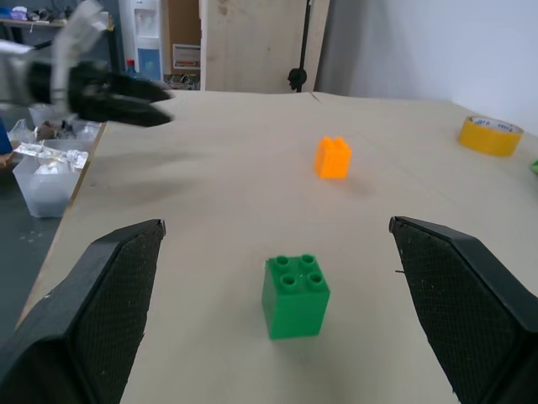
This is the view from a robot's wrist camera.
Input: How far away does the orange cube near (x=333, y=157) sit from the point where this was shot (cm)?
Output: 37.5 cm.
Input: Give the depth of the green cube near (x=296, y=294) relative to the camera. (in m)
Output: 0.182 m.
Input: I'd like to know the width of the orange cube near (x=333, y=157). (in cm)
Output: 3.9 cm.
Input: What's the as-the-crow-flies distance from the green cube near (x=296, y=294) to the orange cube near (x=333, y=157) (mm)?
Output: 225 mm.
